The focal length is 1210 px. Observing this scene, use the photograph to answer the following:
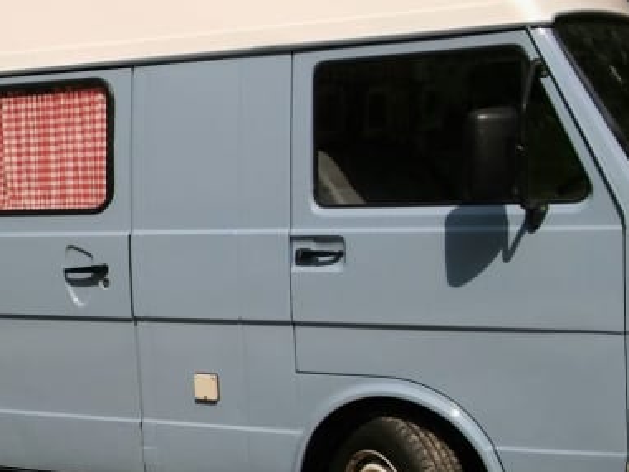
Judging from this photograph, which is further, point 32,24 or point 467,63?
point 32,24

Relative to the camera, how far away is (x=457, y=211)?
4.81 m

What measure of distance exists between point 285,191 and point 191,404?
108 cm

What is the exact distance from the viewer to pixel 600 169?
459 centimetres

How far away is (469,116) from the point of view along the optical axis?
444cm

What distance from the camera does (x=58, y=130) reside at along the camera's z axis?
226 inches

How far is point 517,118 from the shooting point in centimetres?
449

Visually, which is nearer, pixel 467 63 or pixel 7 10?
pixel 467 63

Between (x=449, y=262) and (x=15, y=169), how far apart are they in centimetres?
230

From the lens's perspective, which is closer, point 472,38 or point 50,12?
point 472,38

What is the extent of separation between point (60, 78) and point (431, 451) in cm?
246

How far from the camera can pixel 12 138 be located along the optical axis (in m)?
5.88

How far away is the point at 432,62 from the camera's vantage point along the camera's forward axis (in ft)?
16.0

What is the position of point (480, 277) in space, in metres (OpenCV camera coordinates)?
(0.65, 0.16, 4.76)

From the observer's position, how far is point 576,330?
462 centimetres

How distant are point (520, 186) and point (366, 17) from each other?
99 centimetres

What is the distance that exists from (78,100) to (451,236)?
1.98 metres

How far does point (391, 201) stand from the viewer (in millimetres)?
4982

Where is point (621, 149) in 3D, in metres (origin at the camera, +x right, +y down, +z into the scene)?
(1.16, -0.33, 4.59)

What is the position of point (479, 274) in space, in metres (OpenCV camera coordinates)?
(0.65, 0.15, 4.76)

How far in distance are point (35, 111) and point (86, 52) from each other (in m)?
0.43
